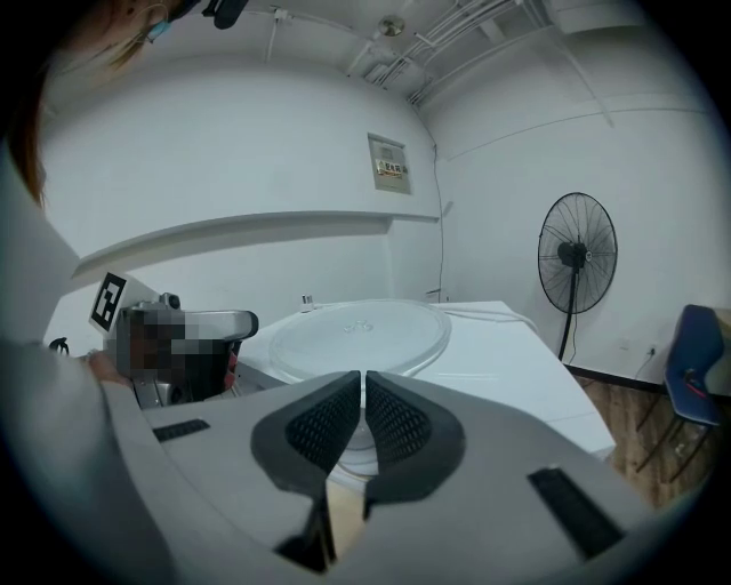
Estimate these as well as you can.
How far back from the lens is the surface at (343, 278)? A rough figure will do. Approx. 137 centimetres
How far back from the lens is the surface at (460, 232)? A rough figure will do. Approx. 162 centimetres
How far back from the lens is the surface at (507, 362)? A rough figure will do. Approx. 13 centimetres
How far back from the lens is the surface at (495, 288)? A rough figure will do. Approx. 142 centimetres
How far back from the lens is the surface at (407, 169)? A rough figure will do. Approx. 150 centimetres
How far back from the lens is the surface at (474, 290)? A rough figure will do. Approx. 160 centimetres
